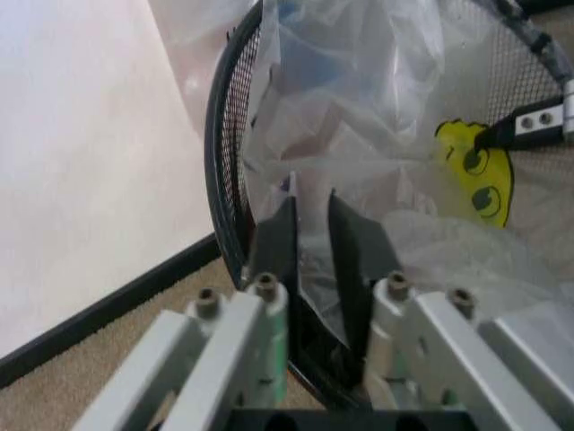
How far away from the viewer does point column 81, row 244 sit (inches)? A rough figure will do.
17 in
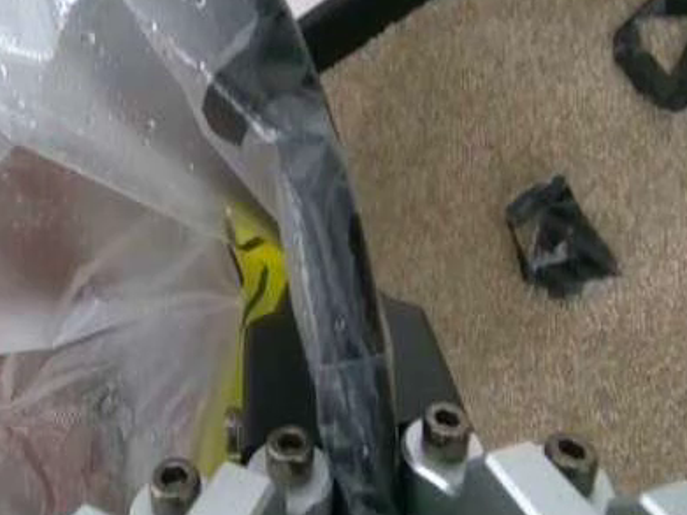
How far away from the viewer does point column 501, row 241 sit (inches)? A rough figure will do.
17 in
